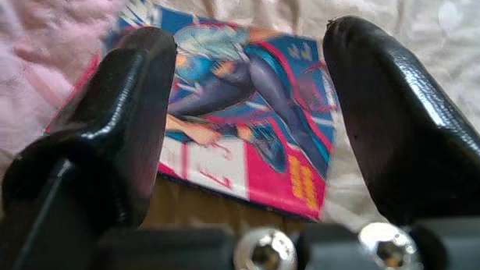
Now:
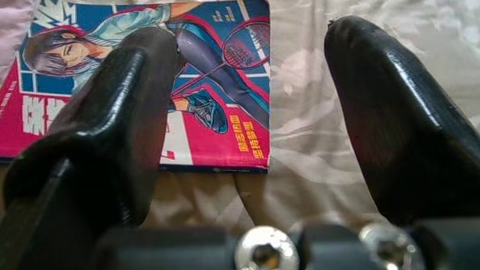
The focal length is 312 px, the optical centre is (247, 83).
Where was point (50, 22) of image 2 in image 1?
[134, 19]
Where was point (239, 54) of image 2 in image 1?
[308, 95]
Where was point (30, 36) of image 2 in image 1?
[115, 29]
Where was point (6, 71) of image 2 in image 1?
[88, 59]
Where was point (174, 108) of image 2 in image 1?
[237, 136]
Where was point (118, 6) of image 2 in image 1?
[198, 17]
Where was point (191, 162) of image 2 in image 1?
[247, 197]
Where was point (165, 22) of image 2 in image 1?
[241, 44]
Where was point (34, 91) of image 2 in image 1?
hidden
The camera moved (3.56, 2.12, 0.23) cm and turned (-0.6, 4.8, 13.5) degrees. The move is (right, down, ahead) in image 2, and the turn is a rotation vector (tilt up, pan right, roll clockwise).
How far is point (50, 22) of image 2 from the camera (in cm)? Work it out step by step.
In image 1: (134, 19)
Lens distortion: small
With the camera's turn undone = (134, 19) rotated by (0.6, -4.8, -13.5) degrees = (91, 46)
Disparity in x = 91 - 50 = 41 px
Pixels from centre = 91 - 247 = -156 px
Depth = (focal length * move right - pixels from centre * move ahead) / disparity = (312 * 3.56 - (-156) * 0.23) / 41 = (1110.72 - (-35.88)) / 41 = 1146.6 / 41 = 28.0 cm
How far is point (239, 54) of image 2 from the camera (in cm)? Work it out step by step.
In image 1: (308, 95)
Lens distortion: small
With the camera's turn undone = (308, 95) rotated by (0.6, -4.8, -13.5) degrees = (282, 80)
Disparity in x = 282 - 239 = 43 px
Pixels from centre = 282 - 247 = 35 px
Depth = (focal length * move right - pixels from centre * move ahead) / disparity = (312 * 3.56 - 35 * 0.23) / 43 = (1110.72 - 8.05) / 43 = 1102.67 / 43 = 25.6 cm
